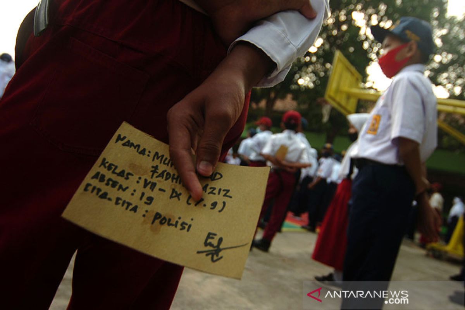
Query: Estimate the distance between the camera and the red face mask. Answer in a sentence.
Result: Looking through the camera, the red face mask is about 2.01 metres away.
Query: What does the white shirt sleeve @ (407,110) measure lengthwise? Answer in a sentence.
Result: Taking its longest dimension, the white shirt sleeve @ (407,110) measures about 0.23 metres.
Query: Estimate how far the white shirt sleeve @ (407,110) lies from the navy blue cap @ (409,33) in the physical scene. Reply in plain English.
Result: Straight-line distance, the navy blue cap @ (409,33) to the white shirt sleeve @ (407,110): 0.38 metres.
